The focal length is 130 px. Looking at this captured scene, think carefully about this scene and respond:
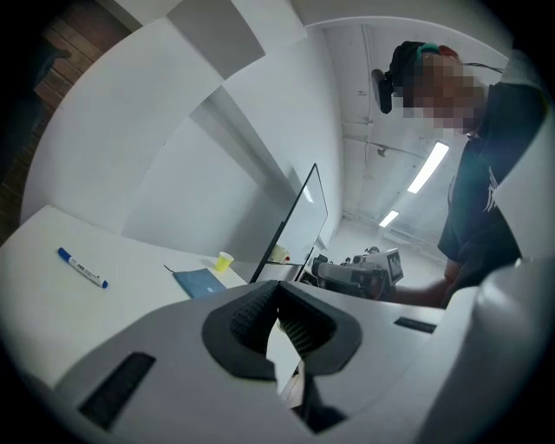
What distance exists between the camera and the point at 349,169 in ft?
8.684

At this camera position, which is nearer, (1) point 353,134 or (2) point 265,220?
(2) point 265,220

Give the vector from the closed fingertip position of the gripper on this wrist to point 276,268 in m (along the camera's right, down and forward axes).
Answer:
(-0.024, 0.657, 1.751)

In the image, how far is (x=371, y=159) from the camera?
216.7 cm

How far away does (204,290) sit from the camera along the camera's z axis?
0.346 m

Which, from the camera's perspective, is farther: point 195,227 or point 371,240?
point 371,240

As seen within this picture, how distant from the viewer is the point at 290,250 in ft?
3.902

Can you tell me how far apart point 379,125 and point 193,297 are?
266.6 cm

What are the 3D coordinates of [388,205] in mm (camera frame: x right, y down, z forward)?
(3192, -443, 3092)

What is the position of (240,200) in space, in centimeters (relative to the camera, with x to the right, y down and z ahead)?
(-26.3, -14.1, 91.1)

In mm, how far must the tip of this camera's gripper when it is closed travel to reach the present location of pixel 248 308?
50

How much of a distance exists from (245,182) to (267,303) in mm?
894

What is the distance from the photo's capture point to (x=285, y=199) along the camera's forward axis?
139.2 cm

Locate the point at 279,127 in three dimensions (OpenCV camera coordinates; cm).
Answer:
(1.5, -60.1, 74.3)

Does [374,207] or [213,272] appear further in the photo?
[374,207]

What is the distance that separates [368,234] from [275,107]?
5308 mm

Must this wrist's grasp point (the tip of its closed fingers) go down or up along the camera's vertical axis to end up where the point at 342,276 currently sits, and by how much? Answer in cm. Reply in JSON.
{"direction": "down", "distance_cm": 3.7}

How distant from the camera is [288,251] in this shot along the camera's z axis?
115.4cm

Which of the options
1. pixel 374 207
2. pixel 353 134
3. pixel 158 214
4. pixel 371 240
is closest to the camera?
pixel 158 214

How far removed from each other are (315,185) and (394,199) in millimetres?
3208

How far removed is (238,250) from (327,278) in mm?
989

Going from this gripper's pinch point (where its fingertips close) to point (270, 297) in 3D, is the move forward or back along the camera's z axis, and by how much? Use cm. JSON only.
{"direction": "back", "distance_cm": 2.1}

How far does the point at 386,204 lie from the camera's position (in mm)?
3102

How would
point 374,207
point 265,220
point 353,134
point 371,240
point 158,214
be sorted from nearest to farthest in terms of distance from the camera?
1. point 158,214
2. point 265,220
3. point 353,134
4. point 374,207
5. point 371,240

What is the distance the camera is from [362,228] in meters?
4.562

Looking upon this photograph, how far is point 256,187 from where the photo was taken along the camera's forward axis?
98.8 centimetres

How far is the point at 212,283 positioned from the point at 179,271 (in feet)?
0.379
